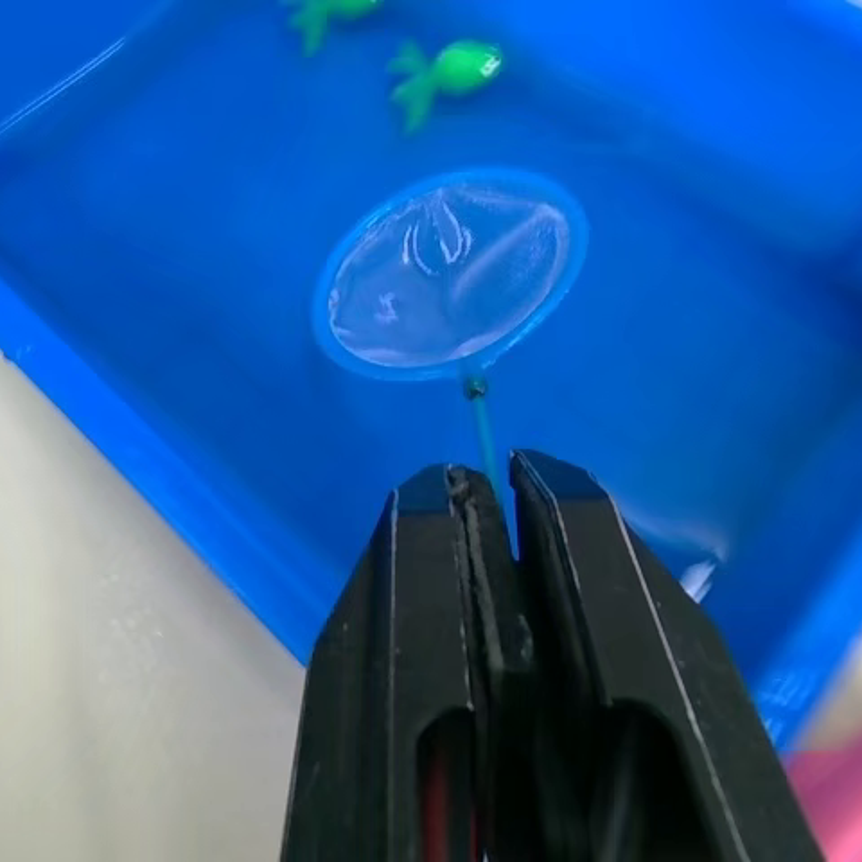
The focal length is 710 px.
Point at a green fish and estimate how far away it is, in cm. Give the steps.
Position in the image: (467, 63)
Edges: (392, 99), (479, 42)
Size in the image = √((479 − 392)² + (99 − 42)²) = 104 px
Actual size ≈ 3.4 cm
Distance = focal length × actual size ÷ size in the image = 710 × 3.4 ÷ 104 = 23.2 cm
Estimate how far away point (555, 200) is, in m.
0.205
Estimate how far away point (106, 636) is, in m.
0.201
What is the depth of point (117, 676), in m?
0.197
